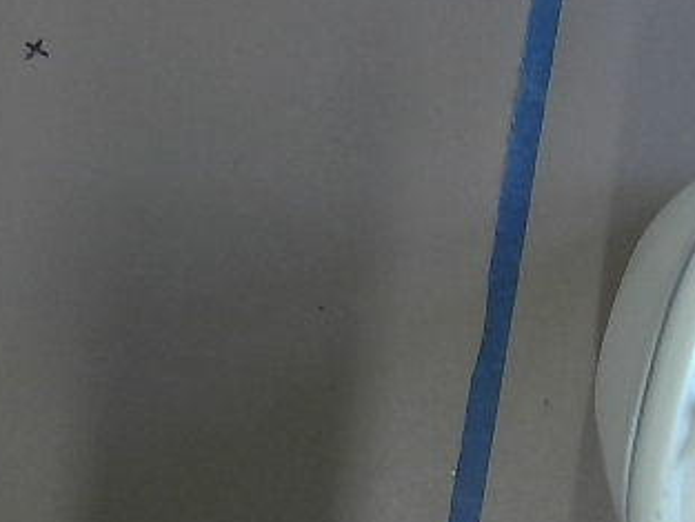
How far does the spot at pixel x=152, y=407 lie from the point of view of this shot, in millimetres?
Its depth is about 359 millimetres.
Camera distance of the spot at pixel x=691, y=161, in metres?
Maybe 0.329 metres.
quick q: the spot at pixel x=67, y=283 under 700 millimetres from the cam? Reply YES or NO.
YES
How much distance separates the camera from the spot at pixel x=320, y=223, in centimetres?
The spot at pixel x=320, y=223 sits about 34.7 centimetres away.
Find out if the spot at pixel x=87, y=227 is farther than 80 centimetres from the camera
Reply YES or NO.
NO
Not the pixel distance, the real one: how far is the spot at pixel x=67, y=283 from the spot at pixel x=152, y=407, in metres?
They're about 0.051 metres apart.
